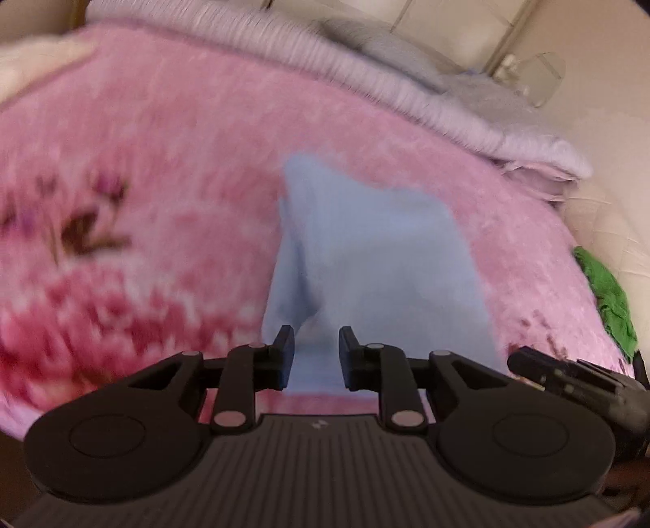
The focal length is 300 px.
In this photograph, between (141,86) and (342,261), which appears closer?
(342,261)

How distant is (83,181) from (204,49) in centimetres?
62.9

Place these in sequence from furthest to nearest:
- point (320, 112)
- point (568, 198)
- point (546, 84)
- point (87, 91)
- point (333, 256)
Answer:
point (546, 84), point (568, 198), point (320, 112), point (87, 91), point (333, 256)

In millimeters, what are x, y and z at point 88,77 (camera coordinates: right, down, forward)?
(-409, -335, 343)

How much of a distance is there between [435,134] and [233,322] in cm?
88.4

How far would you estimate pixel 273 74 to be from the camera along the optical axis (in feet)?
2.05

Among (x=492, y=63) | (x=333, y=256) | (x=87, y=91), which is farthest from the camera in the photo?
(x=492, y=63)

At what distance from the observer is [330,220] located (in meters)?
0.23

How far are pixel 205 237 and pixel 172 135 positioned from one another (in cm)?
18.1

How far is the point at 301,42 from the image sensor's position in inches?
25.58

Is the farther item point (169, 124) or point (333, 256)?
point (169, 124)

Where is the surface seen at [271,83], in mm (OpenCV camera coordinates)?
(-103, -404, 582)

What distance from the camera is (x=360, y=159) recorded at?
494mm

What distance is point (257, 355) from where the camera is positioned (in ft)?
0.33

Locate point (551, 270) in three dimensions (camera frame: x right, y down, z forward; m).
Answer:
(0.581, 0.011, 0.595)

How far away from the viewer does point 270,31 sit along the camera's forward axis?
0.62 metres

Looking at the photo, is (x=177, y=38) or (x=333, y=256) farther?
(x=177, y=38)

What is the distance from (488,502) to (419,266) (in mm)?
232

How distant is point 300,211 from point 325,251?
0.134 feet

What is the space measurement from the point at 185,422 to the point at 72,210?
24.0cm

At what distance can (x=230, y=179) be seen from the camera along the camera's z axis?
311mm

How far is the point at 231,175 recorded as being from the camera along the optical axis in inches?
12.47

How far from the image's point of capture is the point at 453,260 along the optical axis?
292 millimetres
